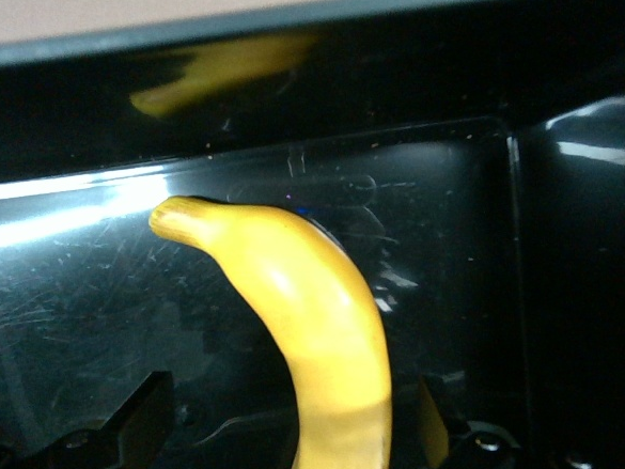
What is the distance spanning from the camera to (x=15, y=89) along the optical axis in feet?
0.247

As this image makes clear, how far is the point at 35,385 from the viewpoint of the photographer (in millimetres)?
176

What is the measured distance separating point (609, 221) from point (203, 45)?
0.131m

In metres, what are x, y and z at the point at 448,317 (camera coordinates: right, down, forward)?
(0.056, 0.035, 0.170)

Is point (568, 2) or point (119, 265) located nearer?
point (568, 2)

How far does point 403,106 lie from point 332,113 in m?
0.023

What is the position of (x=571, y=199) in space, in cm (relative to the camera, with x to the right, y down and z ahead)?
(9.0, -1.2, 14.2)

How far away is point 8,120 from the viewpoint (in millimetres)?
92

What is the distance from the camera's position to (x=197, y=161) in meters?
0.165

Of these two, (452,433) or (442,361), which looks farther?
(442,361)

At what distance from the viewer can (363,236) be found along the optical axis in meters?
0.167

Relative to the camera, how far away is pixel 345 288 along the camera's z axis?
0.134m

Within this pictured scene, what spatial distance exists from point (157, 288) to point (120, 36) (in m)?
0.123

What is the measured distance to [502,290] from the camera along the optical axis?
6.63 inches

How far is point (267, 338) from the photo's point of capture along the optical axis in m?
0.172

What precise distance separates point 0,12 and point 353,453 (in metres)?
0.206

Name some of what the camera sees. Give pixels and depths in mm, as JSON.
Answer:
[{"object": "banana", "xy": [318, 333], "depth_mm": 133}]

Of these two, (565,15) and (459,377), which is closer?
(565,15)
